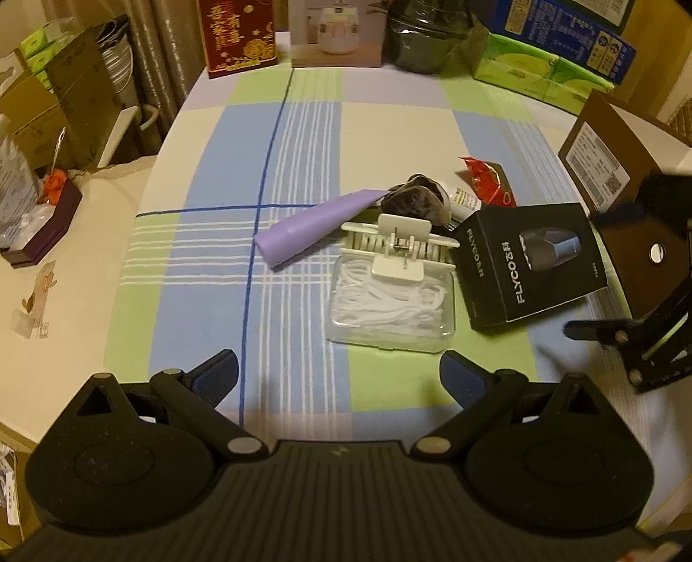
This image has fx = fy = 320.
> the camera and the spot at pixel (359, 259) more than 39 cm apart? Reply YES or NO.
NO.
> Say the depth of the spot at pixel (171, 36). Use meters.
0.944 m.
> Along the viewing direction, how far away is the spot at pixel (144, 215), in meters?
0.269 m.
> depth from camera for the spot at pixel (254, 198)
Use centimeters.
28.0 cm.
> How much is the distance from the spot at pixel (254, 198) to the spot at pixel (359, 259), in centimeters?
12.3 cm.
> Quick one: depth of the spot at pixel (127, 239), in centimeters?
57.5 cm.
